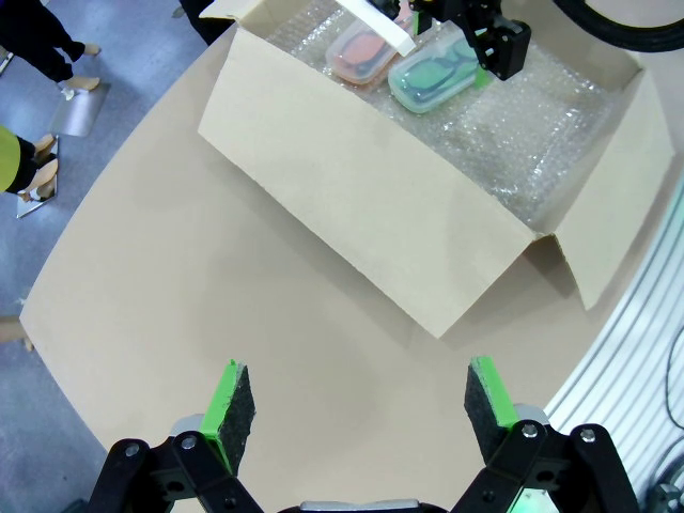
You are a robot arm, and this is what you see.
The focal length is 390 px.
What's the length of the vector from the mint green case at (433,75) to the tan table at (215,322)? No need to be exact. 36 cm.
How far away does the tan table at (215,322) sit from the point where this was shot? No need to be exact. 41 cm.
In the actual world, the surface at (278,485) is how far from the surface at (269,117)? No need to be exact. 39 cm.
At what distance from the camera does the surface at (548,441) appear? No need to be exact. 9 cm.
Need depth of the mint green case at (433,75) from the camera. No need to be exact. 38 cm.
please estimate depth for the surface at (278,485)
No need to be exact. 38 cm.
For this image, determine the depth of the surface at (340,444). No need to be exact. 38 cm.
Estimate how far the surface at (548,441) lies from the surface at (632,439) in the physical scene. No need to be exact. 41 cm.
